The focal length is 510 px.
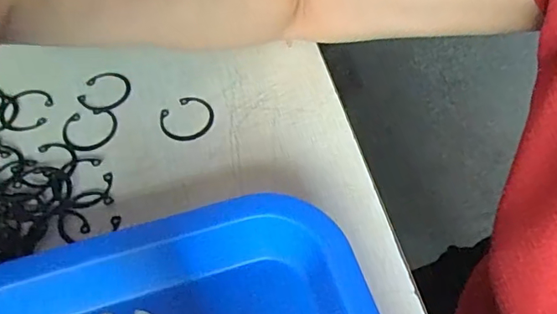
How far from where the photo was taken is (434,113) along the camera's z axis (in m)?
1.213

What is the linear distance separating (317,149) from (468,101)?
982 millimetres

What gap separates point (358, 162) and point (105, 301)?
0.547ft

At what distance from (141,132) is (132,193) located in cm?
4.8

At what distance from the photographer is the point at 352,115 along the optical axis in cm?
119.3

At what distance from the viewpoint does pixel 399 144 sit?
1.221 meters

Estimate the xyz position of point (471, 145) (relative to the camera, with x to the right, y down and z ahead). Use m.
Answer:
(0.460, -0.028, 1.215)

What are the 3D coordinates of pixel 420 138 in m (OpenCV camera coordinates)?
(0.341, -0.044, 1.221)

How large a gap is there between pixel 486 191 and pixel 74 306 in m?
1.011

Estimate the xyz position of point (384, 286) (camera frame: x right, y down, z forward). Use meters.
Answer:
(0.058, 0.071, 0.279)

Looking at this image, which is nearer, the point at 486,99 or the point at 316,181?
the point at 316,181

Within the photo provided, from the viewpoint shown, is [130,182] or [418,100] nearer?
[130,182]

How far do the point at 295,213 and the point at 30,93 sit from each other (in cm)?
22.1

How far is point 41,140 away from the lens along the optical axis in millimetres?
338

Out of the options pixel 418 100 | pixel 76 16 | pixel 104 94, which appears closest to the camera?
pixel 76 16

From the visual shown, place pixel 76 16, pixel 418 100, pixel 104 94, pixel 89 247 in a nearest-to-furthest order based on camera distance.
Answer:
1. pixel 76 16
2. pixel 89 247
3. pixel 104 94
4. pixel 418 100

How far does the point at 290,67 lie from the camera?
1.213 feet

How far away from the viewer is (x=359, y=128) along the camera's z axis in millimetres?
1201

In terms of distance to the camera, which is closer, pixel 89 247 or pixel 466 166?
pixel 89 247

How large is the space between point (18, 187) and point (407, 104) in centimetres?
101.4

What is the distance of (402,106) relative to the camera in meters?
1.203

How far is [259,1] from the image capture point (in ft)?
0.994

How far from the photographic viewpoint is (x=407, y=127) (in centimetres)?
121.5
